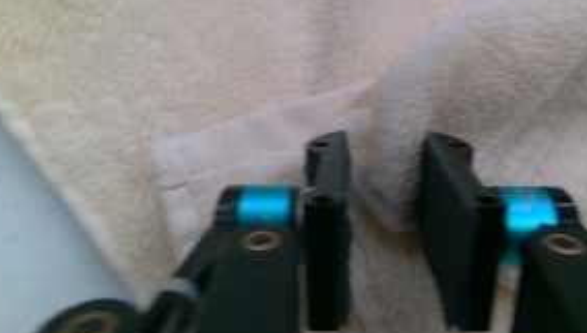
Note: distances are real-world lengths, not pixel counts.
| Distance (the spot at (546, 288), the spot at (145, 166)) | 3.8 inches. |
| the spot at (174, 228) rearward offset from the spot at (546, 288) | 1.8 inches. |
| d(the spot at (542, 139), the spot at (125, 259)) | 4.2 inches. |
